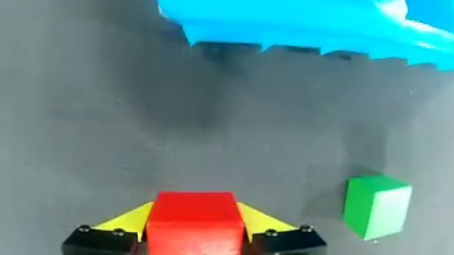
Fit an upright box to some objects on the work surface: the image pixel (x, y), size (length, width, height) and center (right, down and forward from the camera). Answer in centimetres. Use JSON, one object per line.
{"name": "green cube", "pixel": [376, 207], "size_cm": [3.5, 3.2, 2.9], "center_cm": [8.8, 4.6, 13.8]}

